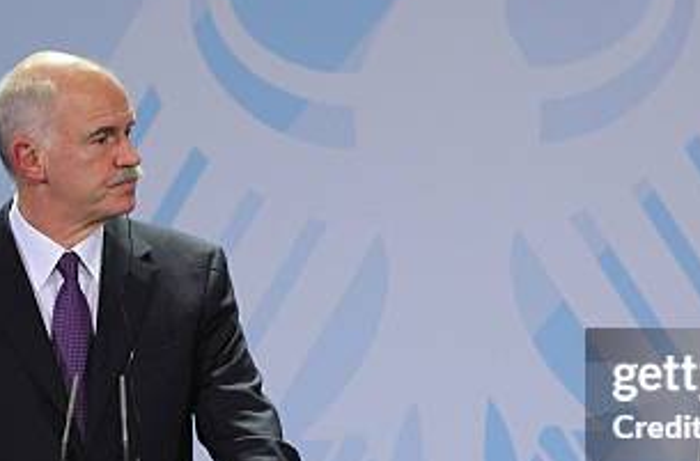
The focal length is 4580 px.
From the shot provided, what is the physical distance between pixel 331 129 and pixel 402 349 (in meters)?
0.51

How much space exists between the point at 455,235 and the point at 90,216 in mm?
1990

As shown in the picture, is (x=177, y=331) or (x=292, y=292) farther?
(x=292, y=292)

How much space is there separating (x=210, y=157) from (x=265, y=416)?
6.82ft

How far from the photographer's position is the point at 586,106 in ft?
32.7

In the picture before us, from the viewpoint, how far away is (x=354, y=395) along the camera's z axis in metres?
9.97

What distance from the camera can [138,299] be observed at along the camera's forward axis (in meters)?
8.00

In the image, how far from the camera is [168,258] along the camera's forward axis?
816 cm

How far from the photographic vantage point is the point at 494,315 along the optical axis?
32.7 feet

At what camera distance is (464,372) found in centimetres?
995

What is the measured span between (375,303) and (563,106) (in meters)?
0.60

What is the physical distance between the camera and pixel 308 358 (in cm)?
999

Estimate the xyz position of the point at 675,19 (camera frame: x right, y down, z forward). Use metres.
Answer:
(0.71, -0.46, 9.96)

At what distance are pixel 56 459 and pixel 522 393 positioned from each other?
7.27ft

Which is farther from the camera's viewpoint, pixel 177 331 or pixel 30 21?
pixel 30 21

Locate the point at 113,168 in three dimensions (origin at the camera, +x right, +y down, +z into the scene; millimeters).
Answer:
(-417, -109, 8098)

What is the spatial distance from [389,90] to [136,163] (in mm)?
1901

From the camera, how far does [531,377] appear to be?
32.5ft

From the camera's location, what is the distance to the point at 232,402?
8.02m

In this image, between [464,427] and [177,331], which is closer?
[177,331]

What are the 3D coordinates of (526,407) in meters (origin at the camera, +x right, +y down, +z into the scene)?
(0.38, 0.38, 9.91)
